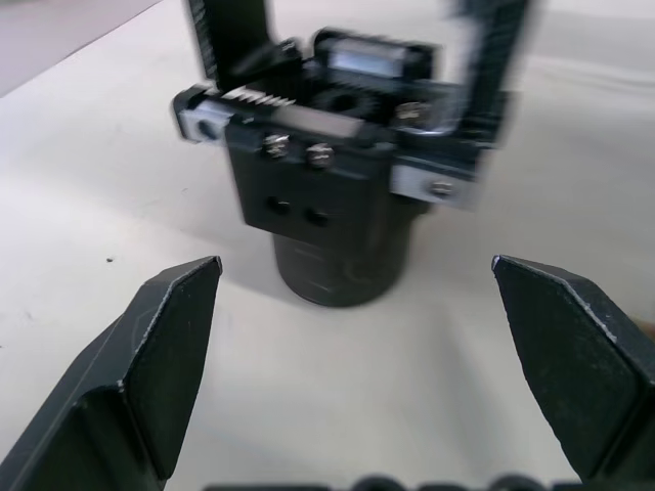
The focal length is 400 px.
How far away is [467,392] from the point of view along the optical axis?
0.11 metres

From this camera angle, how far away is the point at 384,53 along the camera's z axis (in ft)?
0.34

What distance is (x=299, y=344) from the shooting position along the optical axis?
0.13 m

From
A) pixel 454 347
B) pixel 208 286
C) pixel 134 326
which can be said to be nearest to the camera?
pixel 134 326

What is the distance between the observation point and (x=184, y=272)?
0.265 feet

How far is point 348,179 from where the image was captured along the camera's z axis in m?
0.09

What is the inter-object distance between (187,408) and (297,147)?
59mm

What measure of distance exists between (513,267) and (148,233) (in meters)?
0.13

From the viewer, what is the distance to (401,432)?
0.11 metres

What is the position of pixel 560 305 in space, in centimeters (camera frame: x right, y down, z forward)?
(4.4, 1.2, 7.4)

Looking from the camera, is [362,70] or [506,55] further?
[362,70]

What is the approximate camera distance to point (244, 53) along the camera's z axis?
0.356ft

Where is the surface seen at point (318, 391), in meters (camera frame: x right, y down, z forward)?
(-0.002, 0.043, 0.117)

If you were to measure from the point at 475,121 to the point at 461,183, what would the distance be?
1.4 cm

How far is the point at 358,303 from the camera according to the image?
136 mm

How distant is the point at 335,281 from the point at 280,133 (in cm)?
5.2

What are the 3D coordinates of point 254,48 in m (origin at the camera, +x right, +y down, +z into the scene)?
(-0.020, -0.054, 0.111)

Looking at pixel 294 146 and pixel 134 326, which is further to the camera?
pixel 294 146

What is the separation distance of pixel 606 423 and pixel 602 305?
0.76 inches

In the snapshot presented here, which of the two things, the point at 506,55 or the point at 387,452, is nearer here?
the point at 506,55

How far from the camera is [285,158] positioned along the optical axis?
93 mm

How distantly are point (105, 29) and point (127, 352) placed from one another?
14.35 inches

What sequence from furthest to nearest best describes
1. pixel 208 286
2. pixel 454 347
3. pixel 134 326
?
1. pixel 454 347
2. pixel 208 286
3. pixel 134 326
